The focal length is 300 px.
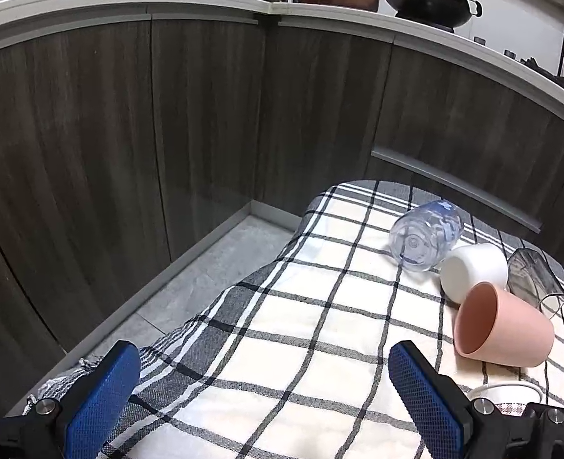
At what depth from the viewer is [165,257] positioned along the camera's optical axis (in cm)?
79.8

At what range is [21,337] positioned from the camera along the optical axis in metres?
0.404

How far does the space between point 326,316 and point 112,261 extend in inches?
21.89

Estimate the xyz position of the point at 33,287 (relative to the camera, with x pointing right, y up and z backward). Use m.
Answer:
(-0.474, -0.099, -0.421)

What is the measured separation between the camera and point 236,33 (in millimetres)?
693

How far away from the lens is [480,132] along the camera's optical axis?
65.9cm

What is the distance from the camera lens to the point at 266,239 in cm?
111.4

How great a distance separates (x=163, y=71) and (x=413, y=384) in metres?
0.674

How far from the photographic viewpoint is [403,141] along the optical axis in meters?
0.790

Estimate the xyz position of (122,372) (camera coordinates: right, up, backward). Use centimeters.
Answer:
(-5.3, -4.7, -8.2)

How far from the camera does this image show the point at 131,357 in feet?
0.297

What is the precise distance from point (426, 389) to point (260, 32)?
96.2cm

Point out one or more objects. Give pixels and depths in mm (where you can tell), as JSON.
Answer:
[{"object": "cloth", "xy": [267, 366], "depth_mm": 218}, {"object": "clear glass", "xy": [533, 279]}, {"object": "clear bottle-like cup", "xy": [423, 236]}, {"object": "white cup", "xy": [472, 265], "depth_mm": 268}, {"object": "pink cup", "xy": [502, 326], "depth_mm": 198}]

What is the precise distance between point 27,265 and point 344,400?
0.556 m

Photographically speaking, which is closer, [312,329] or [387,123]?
[312,329]

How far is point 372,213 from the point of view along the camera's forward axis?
42.5 centimetres

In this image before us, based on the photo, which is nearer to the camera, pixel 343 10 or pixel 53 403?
pixel 53 403

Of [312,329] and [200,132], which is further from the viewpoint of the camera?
[200,132]
